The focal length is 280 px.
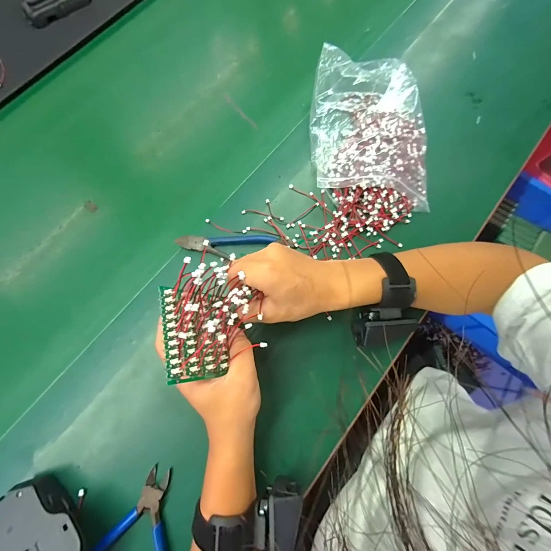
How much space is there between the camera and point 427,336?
31.05 inches

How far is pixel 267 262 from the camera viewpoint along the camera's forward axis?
9.85 inches

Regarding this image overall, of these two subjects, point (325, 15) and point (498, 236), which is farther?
point (325, 15)

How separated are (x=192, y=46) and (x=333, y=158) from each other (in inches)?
32.62

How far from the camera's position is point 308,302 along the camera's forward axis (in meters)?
0.269

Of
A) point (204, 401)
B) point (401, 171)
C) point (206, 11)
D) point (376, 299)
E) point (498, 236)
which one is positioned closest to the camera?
point (204, 401)

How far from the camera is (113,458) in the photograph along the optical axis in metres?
0.310

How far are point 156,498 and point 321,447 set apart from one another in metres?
0.182

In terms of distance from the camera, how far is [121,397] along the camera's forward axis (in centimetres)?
32.7

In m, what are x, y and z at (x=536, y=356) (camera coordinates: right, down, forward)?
(0.248, 0.077, 0.265)

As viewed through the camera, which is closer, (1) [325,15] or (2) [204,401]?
(2) [204,401]

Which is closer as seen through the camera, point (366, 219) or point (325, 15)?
point (366, 219)

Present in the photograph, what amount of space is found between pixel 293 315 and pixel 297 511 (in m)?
0.175

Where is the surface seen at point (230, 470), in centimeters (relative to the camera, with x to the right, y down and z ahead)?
(-3.9, 17.0, 24.3)

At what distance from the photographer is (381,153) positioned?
0.366 meters

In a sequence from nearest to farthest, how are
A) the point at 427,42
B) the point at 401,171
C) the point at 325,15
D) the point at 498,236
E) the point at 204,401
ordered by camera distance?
the point at 204,401, the point at 401,171, the point at 427,42, the point at 498,236, the point at 325,15

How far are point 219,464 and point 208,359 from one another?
3.64 inches

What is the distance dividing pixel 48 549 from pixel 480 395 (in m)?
0.862

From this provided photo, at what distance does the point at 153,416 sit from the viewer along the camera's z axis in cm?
32.0

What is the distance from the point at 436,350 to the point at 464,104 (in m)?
0.607

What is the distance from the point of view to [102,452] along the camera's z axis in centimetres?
31.2

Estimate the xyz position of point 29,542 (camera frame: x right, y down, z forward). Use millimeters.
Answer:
(-223, 241, 252)

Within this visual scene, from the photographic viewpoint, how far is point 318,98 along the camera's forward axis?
390 millimetres
